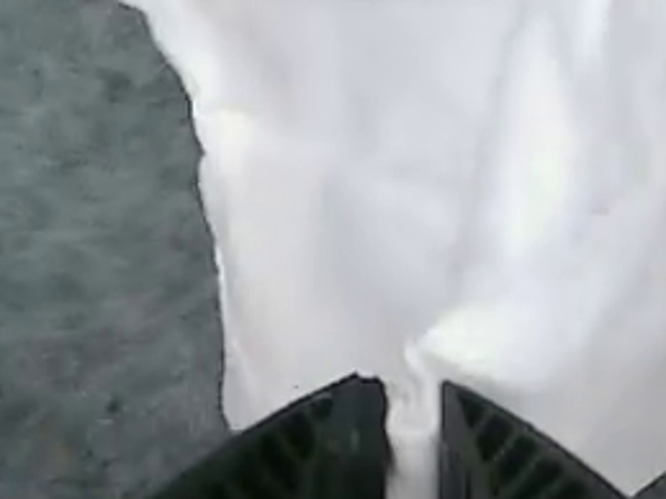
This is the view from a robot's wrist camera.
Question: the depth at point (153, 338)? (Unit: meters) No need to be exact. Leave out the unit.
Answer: 0.25

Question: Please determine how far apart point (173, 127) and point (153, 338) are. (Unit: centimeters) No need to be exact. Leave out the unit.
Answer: 4

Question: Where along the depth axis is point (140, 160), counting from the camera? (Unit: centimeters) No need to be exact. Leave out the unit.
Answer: 24

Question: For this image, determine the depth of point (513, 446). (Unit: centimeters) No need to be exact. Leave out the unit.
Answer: 12

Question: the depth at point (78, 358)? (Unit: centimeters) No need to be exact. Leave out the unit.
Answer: 25

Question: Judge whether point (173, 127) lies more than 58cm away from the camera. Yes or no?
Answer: No.

